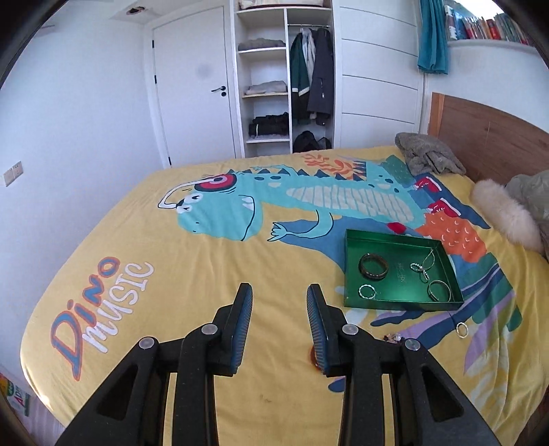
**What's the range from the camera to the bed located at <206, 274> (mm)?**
roughly 477 millimetres

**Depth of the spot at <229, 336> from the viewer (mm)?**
roughly 75 millimetres

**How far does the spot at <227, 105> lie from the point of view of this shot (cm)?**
roughly 179.5 centimetres

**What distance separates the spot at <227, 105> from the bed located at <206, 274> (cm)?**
roughly 194.4 centimetres

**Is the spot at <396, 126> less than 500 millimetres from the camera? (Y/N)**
N

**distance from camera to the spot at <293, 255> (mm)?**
roughly 515 millimetres

